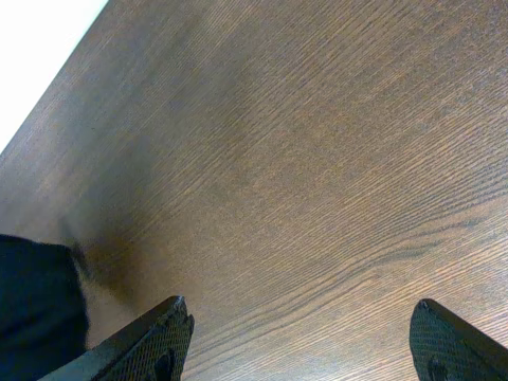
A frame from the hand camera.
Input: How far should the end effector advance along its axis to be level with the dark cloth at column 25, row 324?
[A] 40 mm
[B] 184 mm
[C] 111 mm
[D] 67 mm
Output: [B] 184 mm
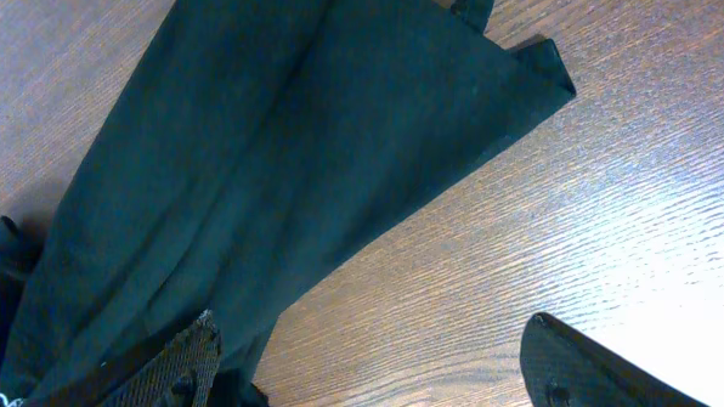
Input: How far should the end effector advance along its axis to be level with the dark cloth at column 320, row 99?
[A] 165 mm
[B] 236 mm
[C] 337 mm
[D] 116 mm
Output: [A] 165 mm
